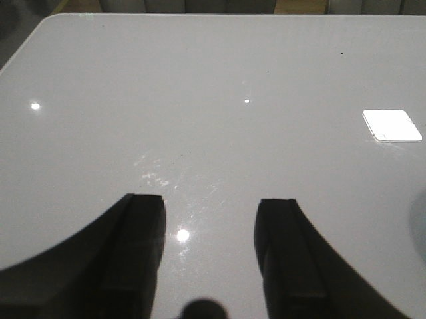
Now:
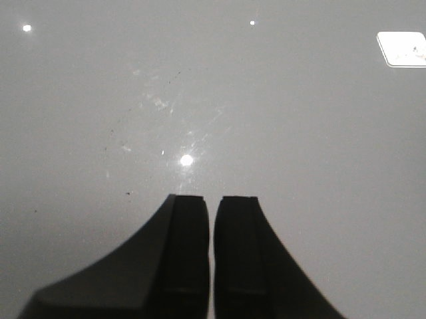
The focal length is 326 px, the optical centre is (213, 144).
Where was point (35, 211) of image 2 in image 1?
hidden
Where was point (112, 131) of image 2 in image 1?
hidden
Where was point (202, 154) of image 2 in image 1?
[199, 224]
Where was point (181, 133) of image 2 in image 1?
[182, 206]
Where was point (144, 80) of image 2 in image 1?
[151, 161]
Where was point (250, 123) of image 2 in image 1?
[240, 198]
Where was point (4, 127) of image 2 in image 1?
[33, 203]
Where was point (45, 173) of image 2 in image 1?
hidden
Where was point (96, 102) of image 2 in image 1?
[111, 180]
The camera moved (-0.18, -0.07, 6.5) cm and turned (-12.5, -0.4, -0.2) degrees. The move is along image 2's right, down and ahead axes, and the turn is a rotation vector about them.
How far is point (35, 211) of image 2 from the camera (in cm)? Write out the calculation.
Match in image 1: hidden, so can't triangulate
Depth by eye ≈ 26.9 cm
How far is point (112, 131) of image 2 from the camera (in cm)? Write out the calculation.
Match in image 1: hidden, so can't triangulate
Depth by eye ≈ 31.4 cm
